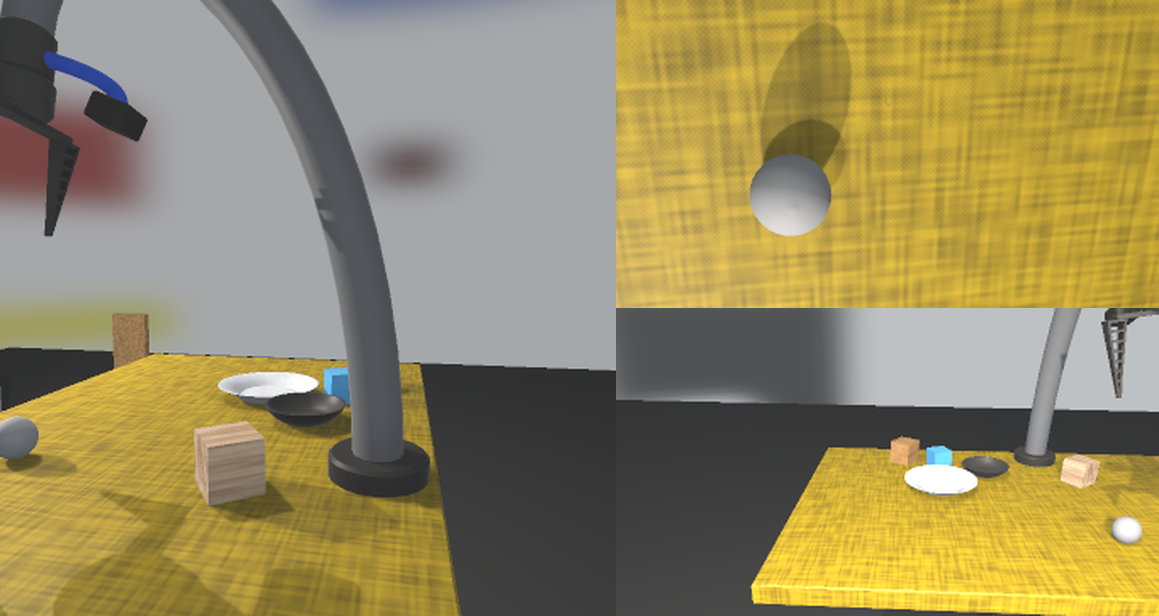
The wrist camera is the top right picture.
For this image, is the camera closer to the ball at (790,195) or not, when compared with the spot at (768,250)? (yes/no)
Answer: Yes
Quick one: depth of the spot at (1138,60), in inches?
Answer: 13.5in
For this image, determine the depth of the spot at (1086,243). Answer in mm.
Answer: 369mm
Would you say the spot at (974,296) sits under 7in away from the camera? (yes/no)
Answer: No
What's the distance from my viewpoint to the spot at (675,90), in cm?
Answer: 29.4cm
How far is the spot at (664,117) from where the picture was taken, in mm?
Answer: 296mm
